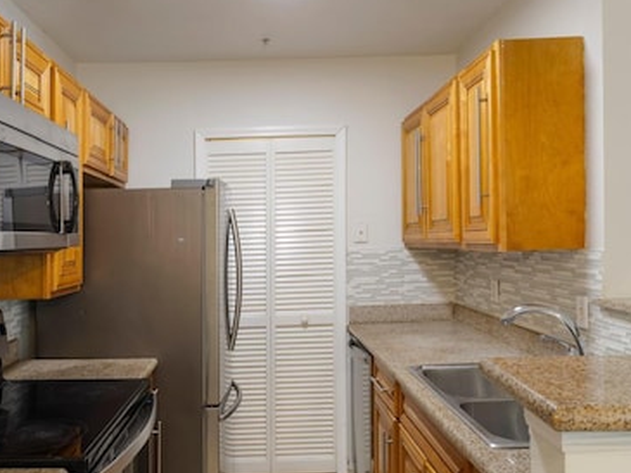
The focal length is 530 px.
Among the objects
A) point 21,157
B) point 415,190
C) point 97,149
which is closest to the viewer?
point 21,157

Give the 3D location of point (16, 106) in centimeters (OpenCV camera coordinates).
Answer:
(-83, -36, 136)

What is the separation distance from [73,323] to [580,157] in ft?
6.79

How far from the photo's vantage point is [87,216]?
2185 mm

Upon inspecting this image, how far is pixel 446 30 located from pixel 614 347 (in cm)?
176

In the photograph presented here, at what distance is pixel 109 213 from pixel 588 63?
6.20ft

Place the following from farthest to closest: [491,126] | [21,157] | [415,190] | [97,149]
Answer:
[415,190] > [97,149] > [491,126] > [21,157]

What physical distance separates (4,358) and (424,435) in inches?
61.5

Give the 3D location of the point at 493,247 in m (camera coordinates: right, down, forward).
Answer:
(0.63, 0.04, 2.00)

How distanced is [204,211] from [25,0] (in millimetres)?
1225

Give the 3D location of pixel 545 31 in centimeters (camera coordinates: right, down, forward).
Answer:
(88, -80, 217)

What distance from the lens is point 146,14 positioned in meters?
2.37

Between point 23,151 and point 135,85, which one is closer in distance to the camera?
point 23,151

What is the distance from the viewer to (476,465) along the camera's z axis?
1.28 m

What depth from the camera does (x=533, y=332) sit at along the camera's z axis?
7.53 feet

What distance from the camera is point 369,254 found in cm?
315

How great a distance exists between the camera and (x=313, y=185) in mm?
3119

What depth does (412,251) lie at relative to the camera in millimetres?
3176

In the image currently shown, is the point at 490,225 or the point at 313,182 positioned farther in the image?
the point at 313,182

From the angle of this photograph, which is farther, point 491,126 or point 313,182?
point 313,182

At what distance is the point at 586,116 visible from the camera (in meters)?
1.92

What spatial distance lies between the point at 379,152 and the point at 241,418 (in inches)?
69.2

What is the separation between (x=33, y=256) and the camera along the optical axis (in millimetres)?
1777
